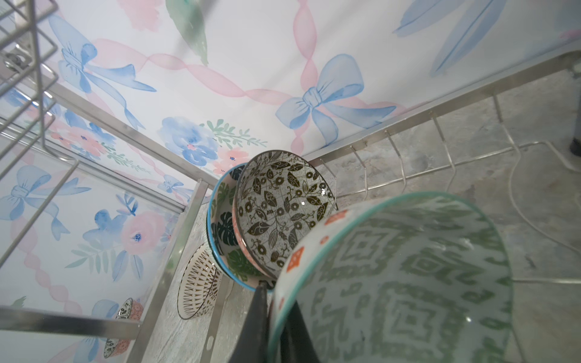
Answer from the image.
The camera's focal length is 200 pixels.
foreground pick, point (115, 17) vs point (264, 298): Point (264, 298)
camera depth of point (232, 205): 0.19 m
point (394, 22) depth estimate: 0.22 m
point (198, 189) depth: 0.26 m
